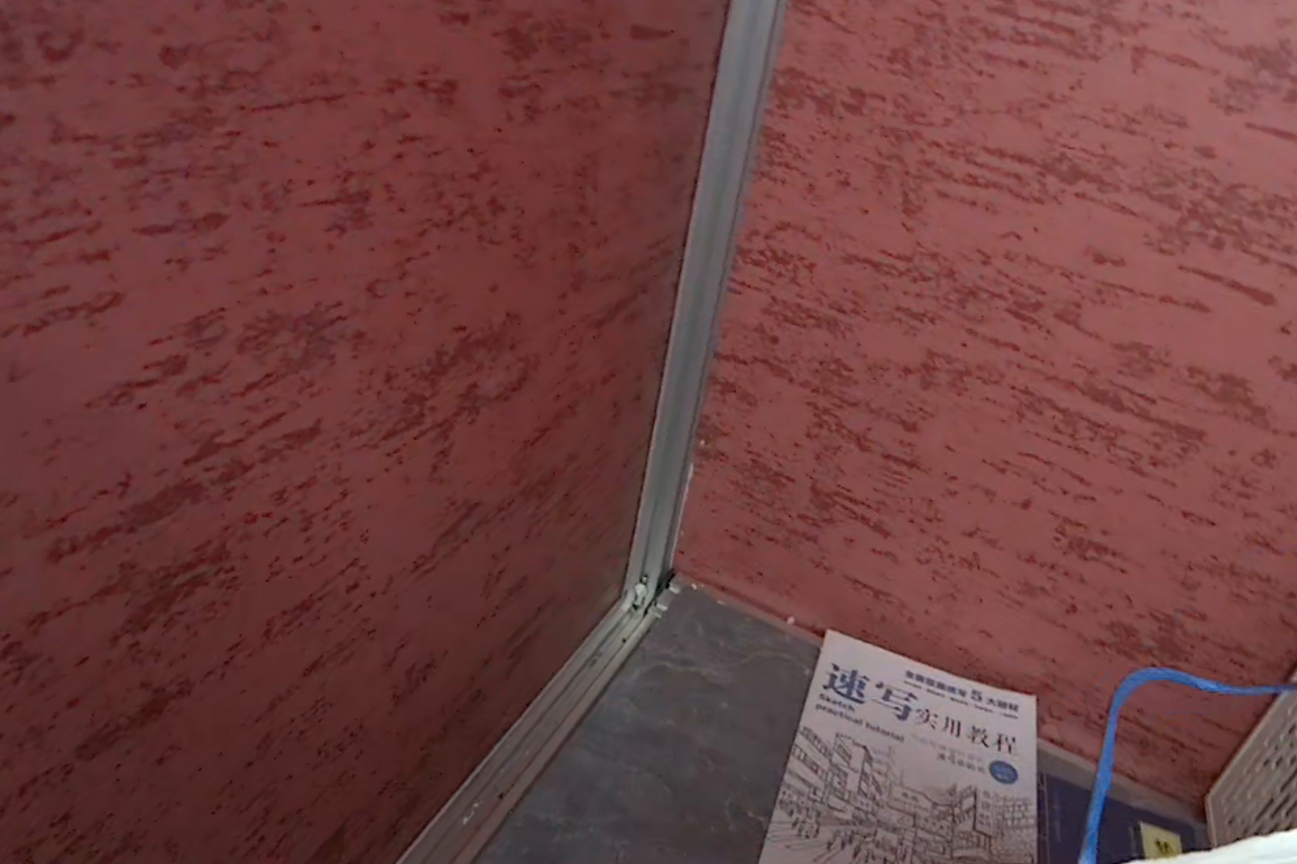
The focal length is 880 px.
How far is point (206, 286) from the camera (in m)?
0.293
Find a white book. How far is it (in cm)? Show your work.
Position in the image: (900, 825)
Opposite edges: (787, 761), (1035, 837)
Apparent size = sqrt((1035 - 787)**2 + (837 - 761)**2) = 259 px
Actual size ~ 19.1 cm
Depth = focal length * actual size / apparent size = 880 * 19.1 / 259 = 64.9 cm
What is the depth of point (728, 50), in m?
0.613
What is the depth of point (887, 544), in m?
0.774
